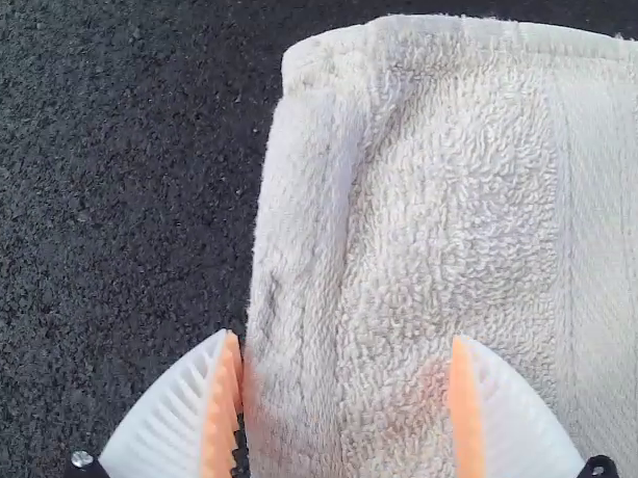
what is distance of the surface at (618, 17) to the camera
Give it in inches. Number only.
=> 4.9
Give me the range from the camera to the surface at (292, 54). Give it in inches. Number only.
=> 4.9
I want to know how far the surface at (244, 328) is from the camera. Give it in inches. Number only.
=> 4.5
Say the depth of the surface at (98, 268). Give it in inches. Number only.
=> 4.6
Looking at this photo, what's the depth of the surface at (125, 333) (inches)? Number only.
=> 4.4
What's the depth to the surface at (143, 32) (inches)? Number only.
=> 5.1
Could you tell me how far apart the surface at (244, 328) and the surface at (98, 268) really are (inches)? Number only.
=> 1.4
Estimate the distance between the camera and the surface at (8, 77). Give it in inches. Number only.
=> 5.1
